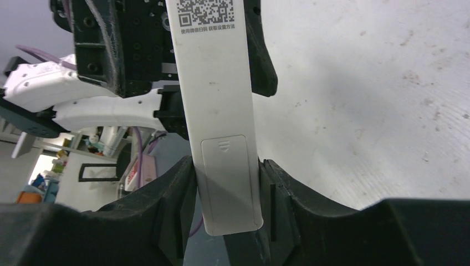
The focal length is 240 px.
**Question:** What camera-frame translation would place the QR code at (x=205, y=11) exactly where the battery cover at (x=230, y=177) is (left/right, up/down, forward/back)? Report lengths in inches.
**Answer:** 0.4 inches to the right, 3.1 inches down, 0.9 inches forward

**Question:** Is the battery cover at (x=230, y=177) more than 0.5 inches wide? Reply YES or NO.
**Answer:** YES

